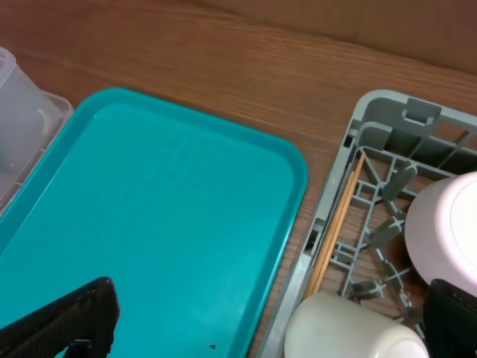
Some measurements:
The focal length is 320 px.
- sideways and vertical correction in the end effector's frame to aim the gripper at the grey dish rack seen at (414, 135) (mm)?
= right 142, then down 23
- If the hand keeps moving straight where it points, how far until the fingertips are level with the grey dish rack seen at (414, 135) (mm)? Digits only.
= 235
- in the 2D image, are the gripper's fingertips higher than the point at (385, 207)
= no
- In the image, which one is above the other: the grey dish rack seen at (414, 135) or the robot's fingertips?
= the grey dish rack seen at (414, 135)
